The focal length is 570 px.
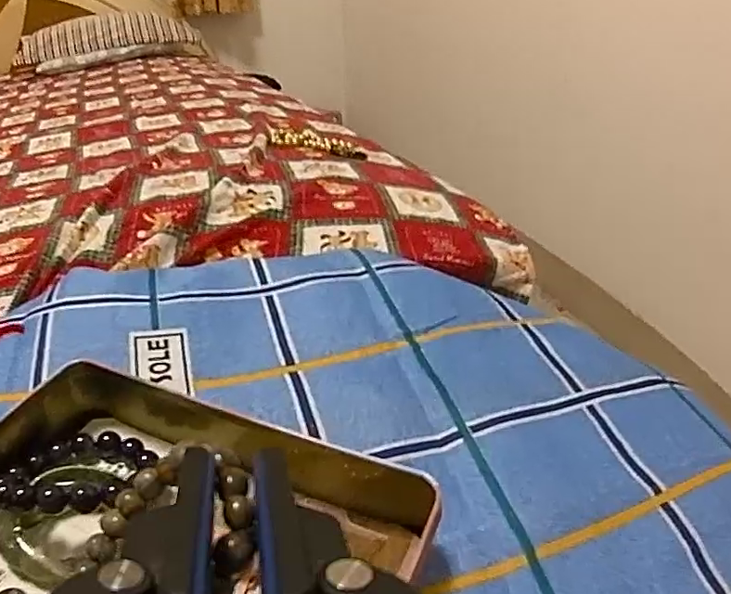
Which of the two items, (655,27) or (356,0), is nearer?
(655,27)

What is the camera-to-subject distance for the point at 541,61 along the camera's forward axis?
1383 mm

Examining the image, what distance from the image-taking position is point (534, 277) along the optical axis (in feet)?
1.933

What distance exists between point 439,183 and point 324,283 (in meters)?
0.366

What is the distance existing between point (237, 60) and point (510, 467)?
2298mm

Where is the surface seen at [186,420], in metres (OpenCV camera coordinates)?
(-0.085, 0.060, 0.260)

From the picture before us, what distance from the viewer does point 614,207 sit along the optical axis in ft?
4.251

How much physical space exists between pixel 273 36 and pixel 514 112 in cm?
120.6

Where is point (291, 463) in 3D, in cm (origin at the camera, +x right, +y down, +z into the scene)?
(-3.1, 7.4, 24.6)

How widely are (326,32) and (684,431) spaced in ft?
7.812

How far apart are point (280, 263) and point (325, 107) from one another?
220.3 centimetres

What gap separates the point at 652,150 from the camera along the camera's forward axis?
1151mm

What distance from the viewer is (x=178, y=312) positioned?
360 millimetres

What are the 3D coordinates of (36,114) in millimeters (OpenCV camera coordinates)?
(-681, -406, 1024)

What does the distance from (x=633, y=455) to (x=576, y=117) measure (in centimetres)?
125.6

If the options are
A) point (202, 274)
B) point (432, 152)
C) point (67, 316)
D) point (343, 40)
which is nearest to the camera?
point (67, 316)

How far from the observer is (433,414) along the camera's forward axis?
0.993 feet

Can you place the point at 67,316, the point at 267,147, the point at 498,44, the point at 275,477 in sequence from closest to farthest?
the point at 275,477
the point at 67,316
the point at 267,147
the point at 498,44

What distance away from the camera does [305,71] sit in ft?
7.748

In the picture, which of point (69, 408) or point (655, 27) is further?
point (655, 27)

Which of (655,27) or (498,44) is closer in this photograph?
(655,27)

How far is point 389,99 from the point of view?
213.9 cm

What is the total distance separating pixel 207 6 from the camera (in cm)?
195.0
